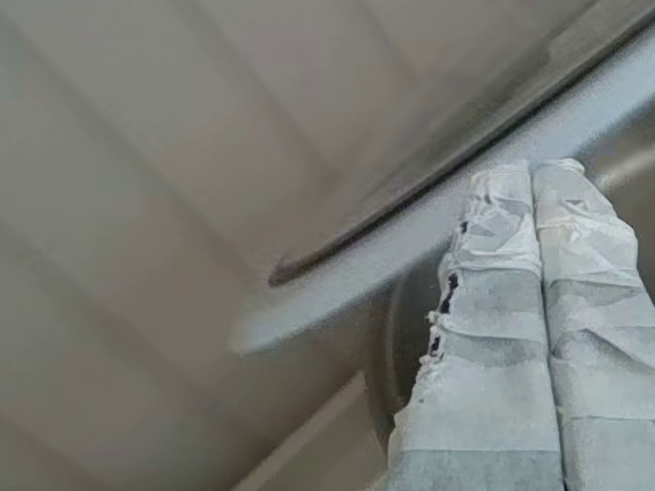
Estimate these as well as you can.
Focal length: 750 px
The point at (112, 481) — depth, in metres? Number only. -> 0.488
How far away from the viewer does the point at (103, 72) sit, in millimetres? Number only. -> 405
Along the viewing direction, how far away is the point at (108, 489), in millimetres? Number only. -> 489
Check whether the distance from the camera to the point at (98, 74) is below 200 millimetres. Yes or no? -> no
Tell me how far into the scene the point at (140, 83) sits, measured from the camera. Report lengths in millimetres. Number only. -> 414
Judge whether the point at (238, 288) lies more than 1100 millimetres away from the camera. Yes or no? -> no
